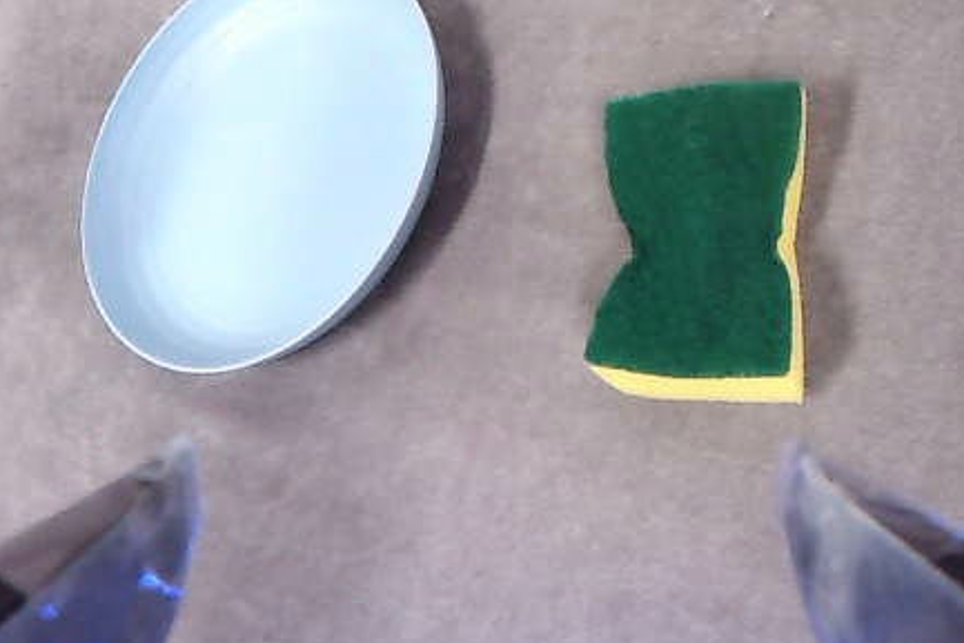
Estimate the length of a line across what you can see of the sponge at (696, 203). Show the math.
Actual span ≈ 10.4 cm
Edge pixels: (695, 399), (697, 85)
Span in pixels = √((697 − 695)² + (399 − 85)²) = 314 px
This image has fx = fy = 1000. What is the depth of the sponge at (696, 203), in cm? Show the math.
Depth = focal length × actual span ÷ span in pixels = 1000 × 10.4 ÷ 314 = 33.1 cm
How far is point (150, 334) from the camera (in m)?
0.459
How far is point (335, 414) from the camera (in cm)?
41.2
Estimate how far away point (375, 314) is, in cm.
41.6
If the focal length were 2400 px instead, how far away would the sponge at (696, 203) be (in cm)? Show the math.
Depth = focal length × actual span ÷ span in pixels = 2400 × 10.4 ÷ 314 = 79.5 cm
